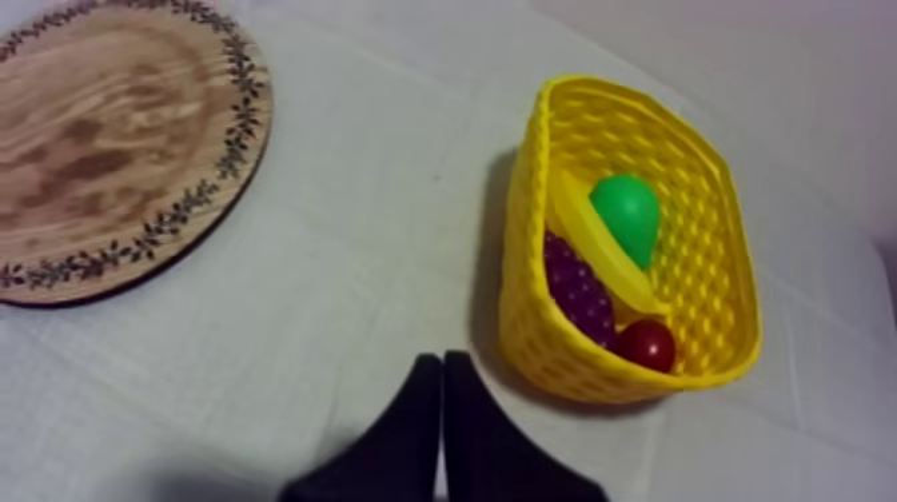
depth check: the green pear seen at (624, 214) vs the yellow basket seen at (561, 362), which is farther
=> The green pear.
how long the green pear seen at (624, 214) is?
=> 2.6 inches.
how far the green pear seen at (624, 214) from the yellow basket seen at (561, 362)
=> 5.6 inches.
